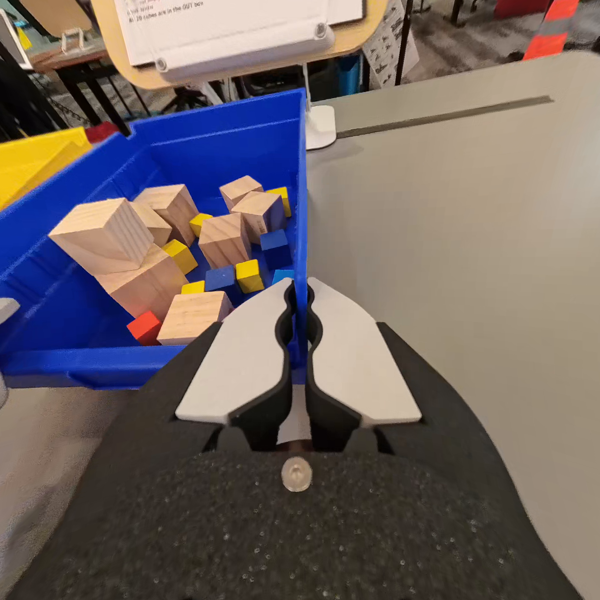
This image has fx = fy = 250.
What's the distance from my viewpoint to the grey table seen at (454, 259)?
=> 234 mm.
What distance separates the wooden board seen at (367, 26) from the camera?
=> 282 mm.
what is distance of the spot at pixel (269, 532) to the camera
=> 42 mm.
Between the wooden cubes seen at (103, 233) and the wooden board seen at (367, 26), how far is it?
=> 353 mm.
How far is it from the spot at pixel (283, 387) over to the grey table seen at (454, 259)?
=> 229 mm.
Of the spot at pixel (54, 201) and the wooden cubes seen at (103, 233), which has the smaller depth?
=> The wooden cubes seen at (103, 233).
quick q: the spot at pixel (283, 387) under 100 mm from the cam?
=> Yes.
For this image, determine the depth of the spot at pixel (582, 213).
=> 239 mm.
